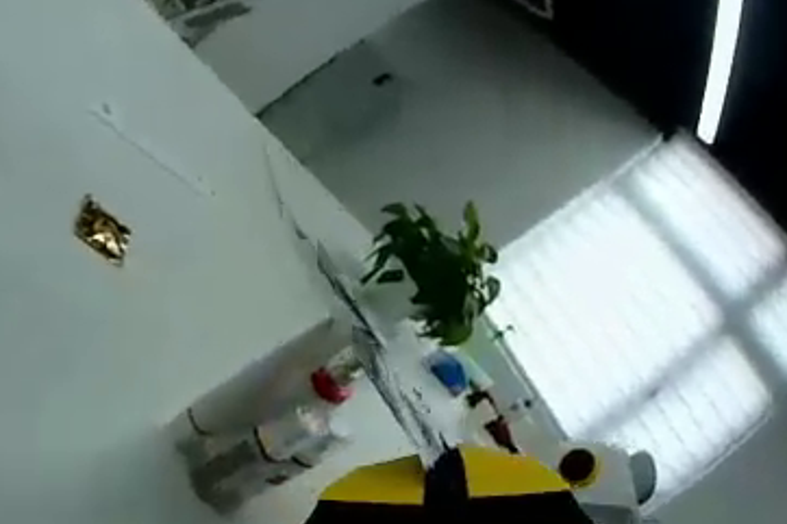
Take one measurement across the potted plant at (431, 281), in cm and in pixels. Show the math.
Real span ≈ 32.2 cm
Edges: (431, 216), (431, 338)
Span in pixels = 338 - 216 = 122 px
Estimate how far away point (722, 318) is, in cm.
221.1
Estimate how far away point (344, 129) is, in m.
3.551
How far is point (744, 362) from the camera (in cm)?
206.1
